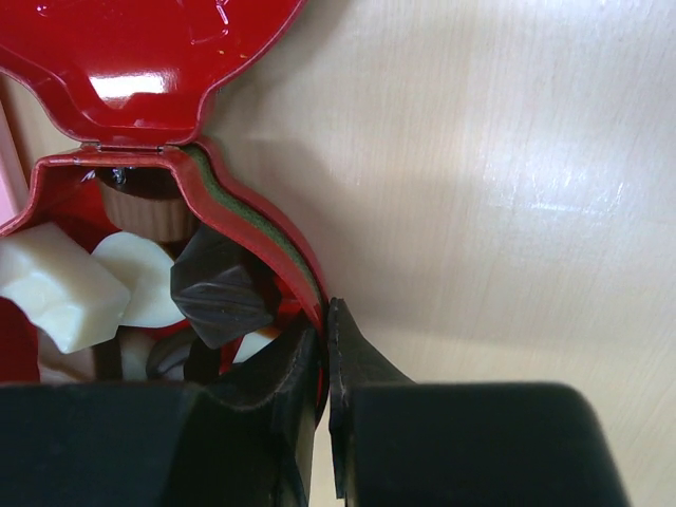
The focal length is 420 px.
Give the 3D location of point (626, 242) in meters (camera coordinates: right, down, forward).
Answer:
(0.085, -0.004, 0.123)

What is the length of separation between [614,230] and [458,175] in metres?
0.05

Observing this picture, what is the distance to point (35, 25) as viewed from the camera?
10.9 cm

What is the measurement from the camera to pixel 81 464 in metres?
0.03

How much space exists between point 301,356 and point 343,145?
2.51 inches

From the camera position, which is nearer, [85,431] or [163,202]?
[85,431]

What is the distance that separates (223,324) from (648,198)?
126 millimetres

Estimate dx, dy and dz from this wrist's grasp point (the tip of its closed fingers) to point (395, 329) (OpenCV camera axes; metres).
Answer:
(0.025, 0.007, 0.003)

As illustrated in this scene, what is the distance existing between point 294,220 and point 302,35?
55 mm

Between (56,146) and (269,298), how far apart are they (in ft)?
0.30

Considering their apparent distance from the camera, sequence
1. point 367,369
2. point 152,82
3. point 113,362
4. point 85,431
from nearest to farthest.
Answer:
1. point 85,431
2. point 367,369
3. point 152,82
4. point 113,362

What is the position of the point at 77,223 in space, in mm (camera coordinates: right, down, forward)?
(-84, -11, 133)

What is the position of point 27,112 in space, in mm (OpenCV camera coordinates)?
(-100, -46, 133)

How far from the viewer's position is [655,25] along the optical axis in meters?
0.10

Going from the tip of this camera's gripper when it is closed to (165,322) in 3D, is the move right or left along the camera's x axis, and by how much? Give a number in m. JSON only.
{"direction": "left", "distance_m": 0.051}

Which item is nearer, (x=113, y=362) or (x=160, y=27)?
(x=160, y=27)

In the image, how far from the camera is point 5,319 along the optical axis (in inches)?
5.09

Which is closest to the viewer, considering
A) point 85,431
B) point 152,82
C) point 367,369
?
point 85,431

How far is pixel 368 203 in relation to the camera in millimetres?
132

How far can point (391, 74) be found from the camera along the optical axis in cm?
11.4

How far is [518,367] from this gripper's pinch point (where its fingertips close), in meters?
0.07

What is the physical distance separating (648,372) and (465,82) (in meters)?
0.12

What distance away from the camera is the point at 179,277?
4.65 inches

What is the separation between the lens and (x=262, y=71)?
120 mm

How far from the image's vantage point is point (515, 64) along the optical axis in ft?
0.35

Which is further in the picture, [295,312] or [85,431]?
[295,312]

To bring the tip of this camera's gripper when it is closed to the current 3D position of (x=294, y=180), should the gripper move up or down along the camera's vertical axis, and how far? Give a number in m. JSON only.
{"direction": "up", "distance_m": 0.044}
